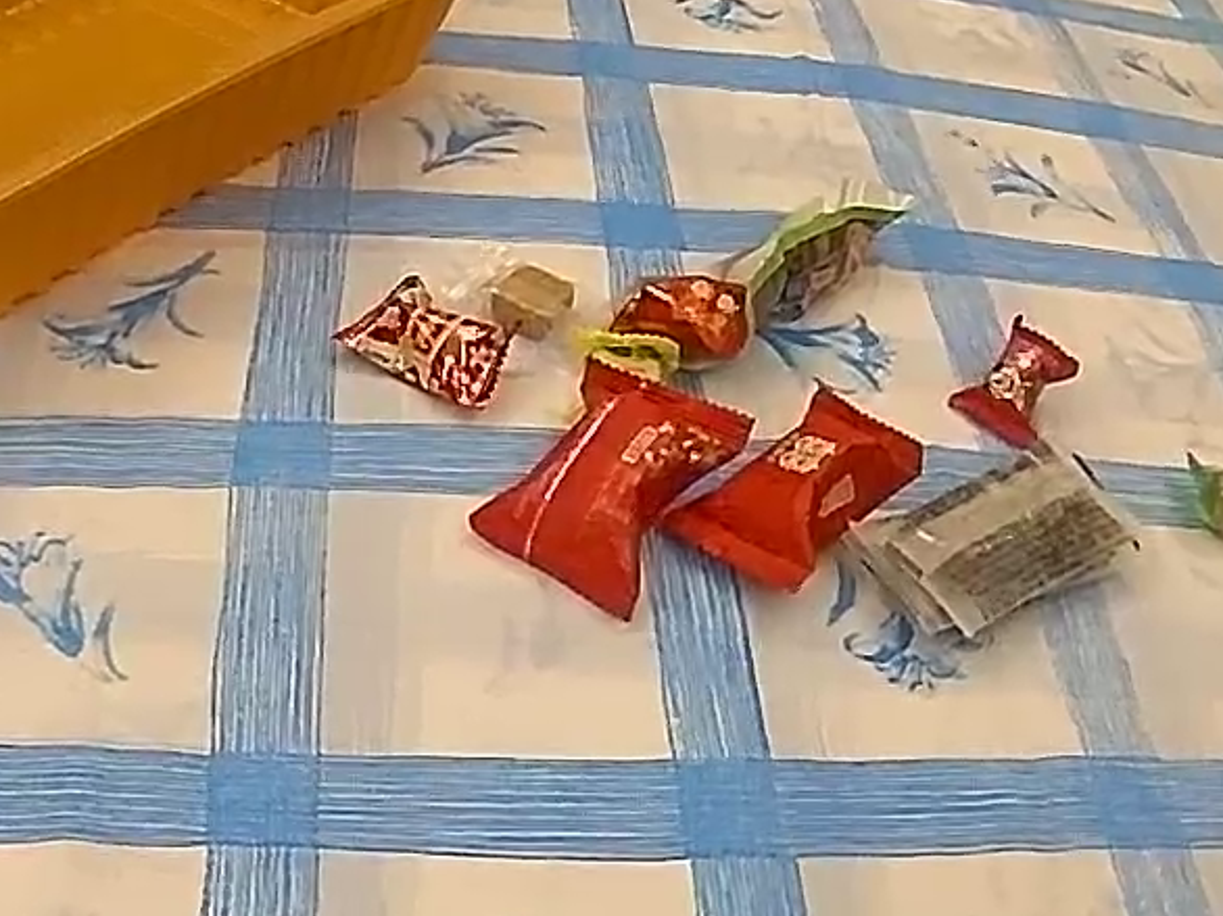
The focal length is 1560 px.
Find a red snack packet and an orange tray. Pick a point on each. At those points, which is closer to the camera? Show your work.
Red snack packet: pixel (846, 460), depth ≈ 42.5 cm
Orange tray: pixel (11, 55), depth ≈ 56.6 cm
Compare the depths: 42.5 < 56.6
Closer to the camera: red snack packet
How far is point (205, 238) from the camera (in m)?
0.501
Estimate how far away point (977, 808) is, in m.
0.389
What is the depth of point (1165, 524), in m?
0.469
